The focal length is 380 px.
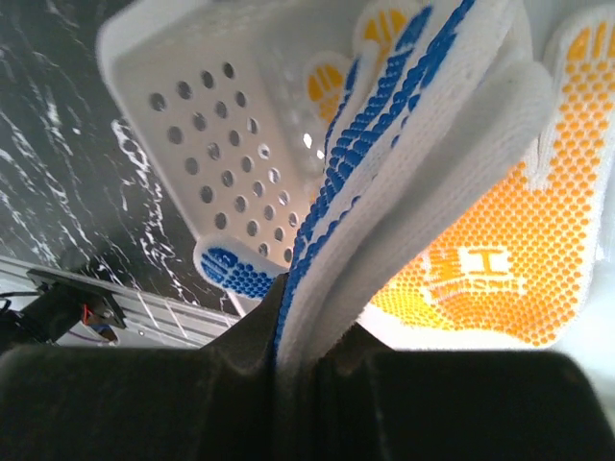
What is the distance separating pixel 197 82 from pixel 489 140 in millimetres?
144

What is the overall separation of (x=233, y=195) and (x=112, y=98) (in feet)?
0.514

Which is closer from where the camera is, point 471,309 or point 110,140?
point 471,309

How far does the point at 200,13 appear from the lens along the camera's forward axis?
120mm

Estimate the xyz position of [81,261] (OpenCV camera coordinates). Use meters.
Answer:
(-0.291, 0.035, 0.478)

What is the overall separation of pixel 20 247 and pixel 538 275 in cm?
65.3

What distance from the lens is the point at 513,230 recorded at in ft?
0.580

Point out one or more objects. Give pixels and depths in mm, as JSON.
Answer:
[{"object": "storage basket", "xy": [184, 126], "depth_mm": 168}]

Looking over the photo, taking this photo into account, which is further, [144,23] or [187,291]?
[187,291]

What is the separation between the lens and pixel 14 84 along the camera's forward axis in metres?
0.320

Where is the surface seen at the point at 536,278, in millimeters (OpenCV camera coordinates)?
(114, 22, 186)

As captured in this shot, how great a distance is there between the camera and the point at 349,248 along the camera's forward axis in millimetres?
75

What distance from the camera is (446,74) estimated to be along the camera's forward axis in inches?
2.68

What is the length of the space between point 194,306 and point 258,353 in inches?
14.14

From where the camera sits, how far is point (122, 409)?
0.098 ft

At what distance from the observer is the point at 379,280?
0.078m

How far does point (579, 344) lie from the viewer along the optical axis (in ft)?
0.696

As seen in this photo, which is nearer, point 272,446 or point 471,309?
point 272,446
